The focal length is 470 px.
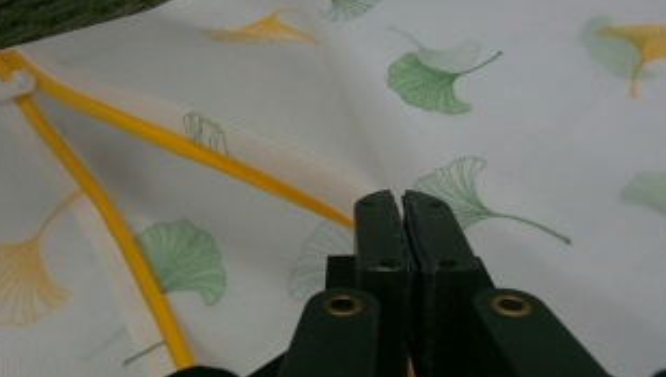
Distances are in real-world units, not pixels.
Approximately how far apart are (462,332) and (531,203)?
0.111 m

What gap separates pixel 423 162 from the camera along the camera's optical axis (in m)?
0.193

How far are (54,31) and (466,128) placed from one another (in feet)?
0.793

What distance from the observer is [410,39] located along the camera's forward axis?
253 mm

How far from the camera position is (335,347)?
6.1cm

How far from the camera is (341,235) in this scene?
0.175m

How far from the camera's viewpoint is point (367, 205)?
0.107 metres

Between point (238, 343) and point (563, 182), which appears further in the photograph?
point (563, 182)

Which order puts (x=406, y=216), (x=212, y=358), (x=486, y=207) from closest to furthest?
(x=406, y=216) → (x=212, y=358) → (x=486, y=207)

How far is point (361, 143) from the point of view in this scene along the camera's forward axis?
0.205 metres

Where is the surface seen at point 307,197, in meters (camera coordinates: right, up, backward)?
(-0.010, -0.004, -0.190)

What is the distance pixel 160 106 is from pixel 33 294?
0.315 ft

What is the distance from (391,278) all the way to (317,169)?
119 mm

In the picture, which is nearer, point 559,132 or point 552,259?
point 552,259

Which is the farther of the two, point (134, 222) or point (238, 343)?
point (134, 222)

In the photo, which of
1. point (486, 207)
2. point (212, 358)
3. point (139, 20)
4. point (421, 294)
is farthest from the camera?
point (139, 20)

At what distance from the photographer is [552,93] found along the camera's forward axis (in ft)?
0.686

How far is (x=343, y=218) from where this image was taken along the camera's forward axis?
0.180m

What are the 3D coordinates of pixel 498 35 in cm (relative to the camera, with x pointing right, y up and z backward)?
(8.7, 8.0, -24.3)

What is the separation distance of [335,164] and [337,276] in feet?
0.358

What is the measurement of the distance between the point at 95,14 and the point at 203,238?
0.615 feet

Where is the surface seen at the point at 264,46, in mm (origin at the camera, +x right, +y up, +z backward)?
(-37, 78, -261)

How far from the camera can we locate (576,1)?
0.254 m
